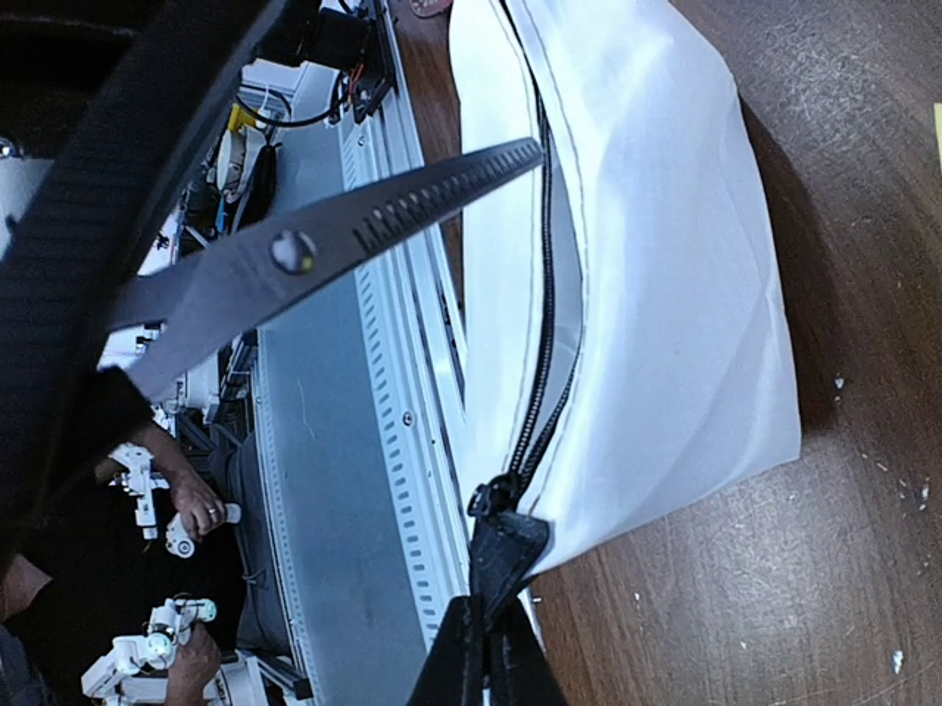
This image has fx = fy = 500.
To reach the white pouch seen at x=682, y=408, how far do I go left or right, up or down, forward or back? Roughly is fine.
right 4 cm, up 4 cm, forward 2 cm
